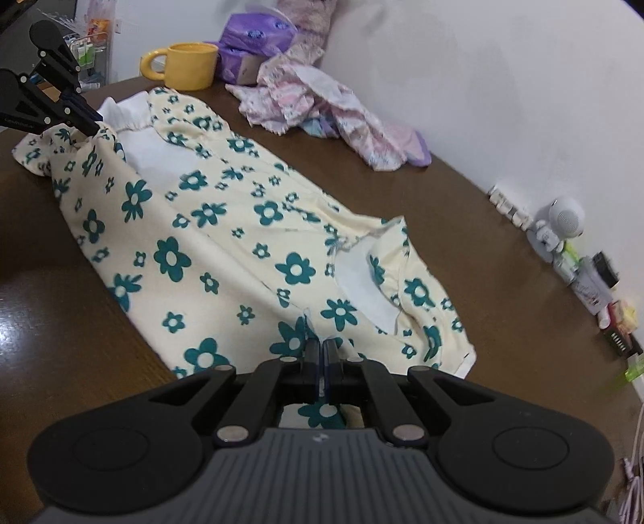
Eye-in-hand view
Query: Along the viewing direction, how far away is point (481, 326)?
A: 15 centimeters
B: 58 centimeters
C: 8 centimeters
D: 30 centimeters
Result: D
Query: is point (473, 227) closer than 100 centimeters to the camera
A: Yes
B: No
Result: A
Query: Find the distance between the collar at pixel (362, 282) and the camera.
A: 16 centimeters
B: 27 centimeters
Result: B
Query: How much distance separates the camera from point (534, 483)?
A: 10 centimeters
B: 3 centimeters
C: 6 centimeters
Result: B
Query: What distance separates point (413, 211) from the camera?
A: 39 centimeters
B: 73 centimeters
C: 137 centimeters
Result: A
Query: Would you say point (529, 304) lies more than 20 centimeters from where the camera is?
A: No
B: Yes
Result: B
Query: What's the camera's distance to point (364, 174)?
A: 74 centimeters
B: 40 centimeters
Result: B
